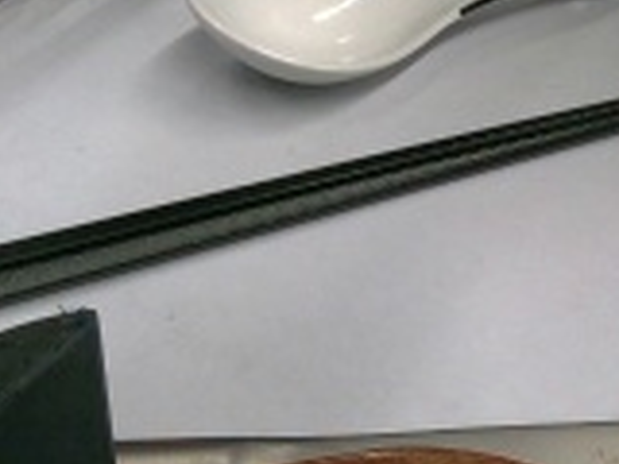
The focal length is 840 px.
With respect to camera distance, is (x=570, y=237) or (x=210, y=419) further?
(x=570, y=237)

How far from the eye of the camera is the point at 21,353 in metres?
0.08

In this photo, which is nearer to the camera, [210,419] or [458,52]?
[210,419]

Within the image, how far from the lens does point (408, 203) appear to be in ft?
0.60

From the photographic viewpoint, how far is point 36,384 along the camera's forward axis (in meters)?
0.08

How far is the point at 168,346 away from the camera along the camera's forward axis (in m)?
0.16

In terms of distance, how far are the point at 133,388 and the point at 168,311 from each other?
1.8cm

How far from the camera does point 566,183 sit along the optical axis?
0.19m

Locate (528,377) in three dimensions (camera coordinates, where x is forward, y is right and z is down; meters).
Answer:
(0.153, 0.041, 0.027)

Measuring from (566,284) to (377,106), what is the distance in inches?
2.61

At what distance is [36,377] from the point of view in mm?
76

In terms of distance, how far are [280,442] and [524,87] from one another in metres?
0.12

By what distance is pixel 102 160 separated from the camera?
0.625 feet

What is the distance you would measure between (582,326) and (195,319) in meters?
0.07

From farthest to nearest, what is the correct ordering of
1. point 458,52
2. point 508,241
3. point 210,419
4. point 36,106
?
point 458,52
point 36,106
point 508,241
point 210,419

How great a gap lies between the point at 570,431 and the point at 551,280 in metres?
0.04

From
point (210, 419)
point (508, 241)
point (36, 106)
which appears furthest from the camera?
point (36, 106)

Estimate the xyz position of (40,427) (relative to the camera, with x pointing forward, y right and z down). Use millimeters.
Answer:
(76, -23, 17)

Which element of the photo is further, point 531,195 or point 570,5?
point 570,5

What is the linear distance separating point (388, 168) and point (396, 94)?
32 mm

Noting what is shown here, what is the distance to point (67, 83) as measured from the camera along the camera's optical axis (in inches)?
8.17

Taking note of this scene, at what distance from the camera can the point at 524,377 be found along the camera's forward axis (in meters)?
0.15

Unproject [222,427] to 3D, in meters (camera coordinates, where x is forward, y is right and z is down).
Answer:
(0.145, -0.014, 0.034)
